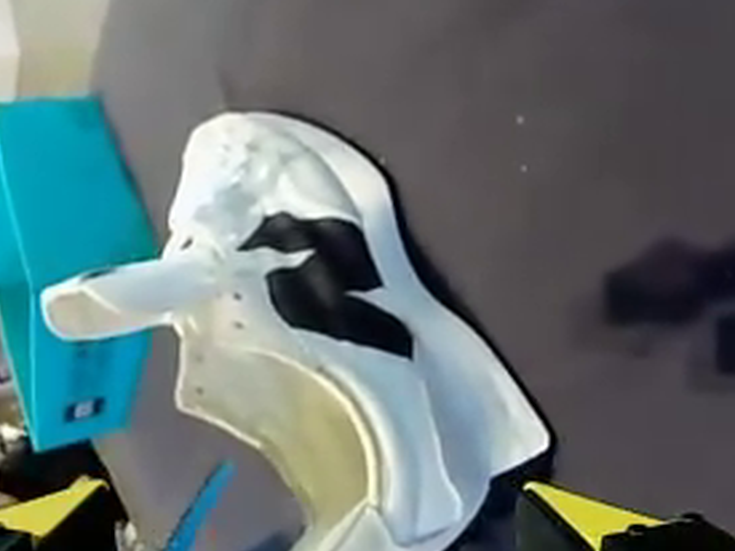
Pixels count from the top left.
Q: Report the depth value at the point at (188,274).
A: ~9.4 in
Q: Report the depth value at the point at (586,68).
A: ~8.1 in
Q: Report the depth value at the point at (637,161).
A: ~7.8 in
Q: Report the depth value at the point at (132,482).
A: ~31.0 in
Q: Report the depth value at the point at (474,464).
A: ~9.0 in
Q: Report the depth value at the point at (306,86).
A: ~13.1 in
